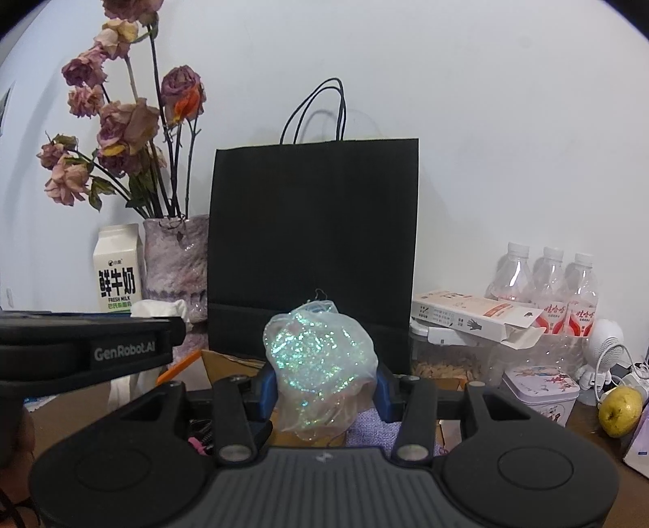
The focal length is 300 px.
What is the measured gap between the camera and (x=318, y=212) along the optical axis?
31.9 centimetres

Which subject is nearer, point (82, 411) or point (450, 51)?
point (82, 411)

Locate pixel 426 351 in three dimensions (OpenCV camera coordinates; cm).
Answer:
(11.9, 6.8, 33.7)

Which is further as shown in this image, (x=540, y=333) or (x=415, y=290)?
(x=415, y=290)

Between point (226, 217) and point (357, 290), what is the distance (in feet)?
0.593

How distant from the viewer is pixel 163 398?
0.077 meters

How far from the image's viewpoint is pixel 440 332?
30.8 centimetres

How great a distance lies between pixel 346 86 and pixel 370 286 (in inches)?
12.10

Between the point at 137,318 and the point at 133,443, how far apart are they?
67mm

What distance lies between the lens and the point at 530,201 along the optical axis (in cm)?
34.9

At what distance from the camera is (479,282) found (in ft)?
1.305

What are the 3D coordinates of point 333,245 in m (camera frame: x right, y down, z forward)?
(0.009, -0.051, 0.321)

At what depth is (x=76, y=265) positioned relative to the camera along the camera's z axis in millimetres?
592

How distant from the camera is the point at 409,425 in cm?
6.8

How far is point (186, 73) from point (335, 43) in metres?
0.254

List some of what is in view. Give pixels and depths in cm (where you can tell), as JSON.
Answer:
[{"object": "plain white wall", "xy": [486, 142], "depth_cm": 34.6}, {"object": "pear", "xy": [619, 410]}, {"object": "black paper bag", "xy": [314, 247], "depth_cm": 32.8}, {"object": "small tin", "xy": [539, 387], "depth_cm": 28.3}]

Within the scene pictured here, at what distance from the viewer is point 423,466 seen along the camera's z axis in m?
0.052

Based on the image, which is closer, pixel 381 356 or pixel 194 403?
pixel 194 403
